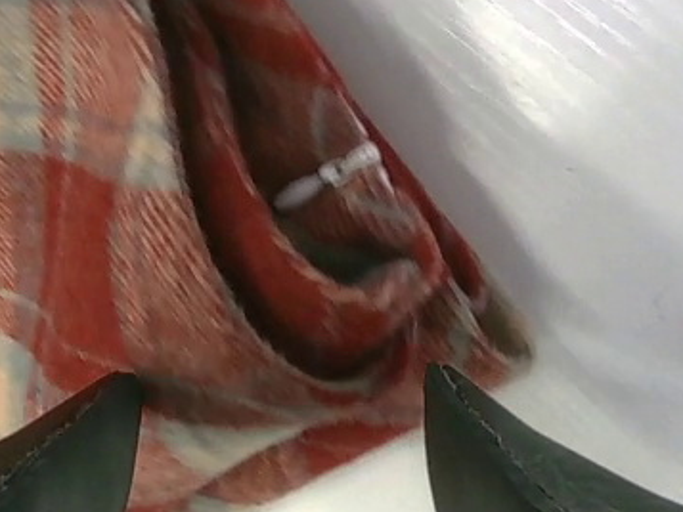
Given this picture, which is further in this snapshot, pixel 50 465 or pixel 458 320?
pixel 458 320

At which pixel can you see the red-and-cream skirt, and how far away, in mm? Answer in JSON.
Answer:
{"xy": [264, 283], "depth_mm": 134}

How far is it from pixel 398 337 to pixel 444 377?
0.013 meters

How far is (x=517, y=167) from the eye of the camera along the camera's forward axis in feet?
0.518

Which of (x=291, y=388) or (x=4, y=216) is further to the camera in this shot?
(x=4, y=216)

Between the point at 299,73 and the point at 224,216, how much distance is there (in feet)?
0.103

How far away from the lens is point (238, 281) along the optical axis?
0.137 meters

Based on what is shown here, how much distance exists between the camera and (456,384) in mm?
129

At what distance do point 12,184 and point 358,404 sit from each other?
0.311 feet

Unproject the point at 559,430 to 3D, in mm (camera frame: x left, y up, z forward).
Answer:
(-49, -40, 171)

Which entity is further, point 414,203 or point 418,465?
point 418,465

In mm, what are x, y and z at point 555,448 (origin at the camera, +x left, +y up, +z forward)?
(-28, -25, 99)

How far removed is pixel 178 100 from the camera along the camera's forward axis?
0.454 feet

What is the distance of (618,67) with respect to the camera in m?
0.142

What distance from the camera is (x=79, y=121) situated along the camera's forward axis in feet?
0.496

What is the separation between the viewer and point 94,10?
0.460 feet

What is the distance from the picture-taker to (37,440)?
101 millimetres

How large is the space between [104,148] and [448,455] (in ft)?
0.282
